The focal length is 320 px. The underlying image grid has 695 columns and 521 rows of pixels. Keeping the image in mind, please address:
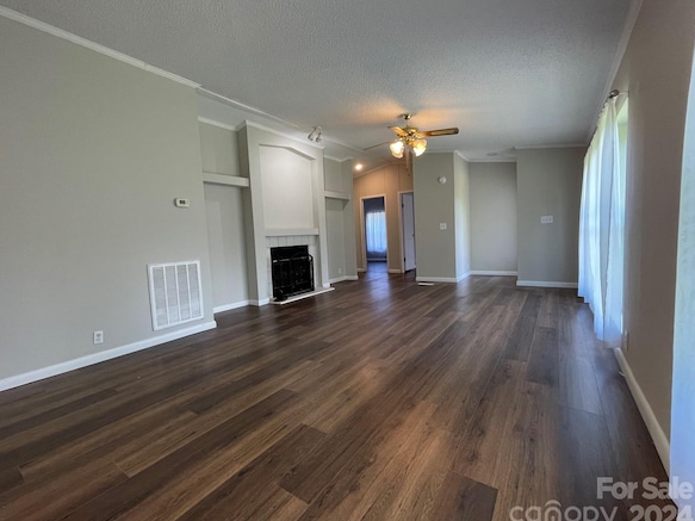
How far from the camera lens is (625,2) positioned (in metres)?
2.44

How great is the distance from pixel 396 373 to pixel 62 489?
2053 mm

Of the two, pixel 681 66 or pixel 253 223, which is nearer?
pixel 681 66

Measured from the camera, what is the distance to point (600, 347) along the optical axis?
9.99 ft

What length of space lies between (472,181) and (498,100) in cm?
399

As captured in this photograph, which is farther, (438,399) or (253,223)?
(253,223)

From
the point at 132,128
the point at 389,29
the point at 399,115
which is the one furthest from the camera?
the point at 399,115

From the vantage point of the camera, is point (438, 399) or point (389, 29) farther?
point (389, 29)

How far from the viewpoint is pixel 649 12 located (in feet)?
6.87

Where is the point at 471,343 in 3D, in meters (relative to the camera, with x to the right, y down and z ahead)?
(1.21, 0.82, 3.23)

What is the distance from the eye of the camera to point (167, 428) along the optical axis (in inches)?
75.9

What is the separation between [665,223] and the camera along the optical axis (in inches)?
64.7

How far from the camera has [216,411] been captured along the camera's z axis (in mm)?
2103

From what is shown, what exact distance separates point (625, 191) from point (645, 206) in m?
0.72

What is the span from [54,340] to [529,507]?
11.6 ft

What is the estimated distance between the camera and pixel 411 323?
3986 mm

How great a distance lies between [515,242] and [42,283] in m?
8.29

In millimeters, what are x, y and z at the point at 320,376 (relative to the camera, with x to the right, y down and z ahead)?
(-224, 924, 2587)

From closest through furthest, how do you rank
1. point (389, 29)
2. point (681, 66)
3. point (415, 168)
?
point (681, 66) → point (389, 29) → point (415, 168)

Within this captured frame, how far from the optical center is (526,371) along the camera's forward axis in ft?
8.46

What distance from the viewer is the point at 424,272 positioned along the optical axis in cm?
730

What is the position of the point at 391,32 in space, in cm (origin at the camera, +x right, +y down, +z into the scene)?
(37, -194, 278)

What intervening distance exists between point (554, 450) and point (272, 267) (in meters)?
4.68
